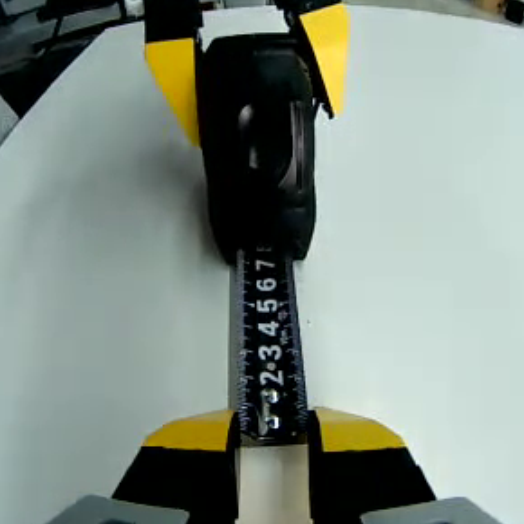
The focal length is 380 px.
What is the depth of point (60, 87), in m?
0.34
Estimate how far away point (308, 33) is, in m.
0.15
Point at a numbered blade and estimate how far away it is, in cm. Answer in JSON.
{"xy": [271, 374], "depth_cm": 12.3}
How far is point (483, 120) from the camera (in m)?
0.26
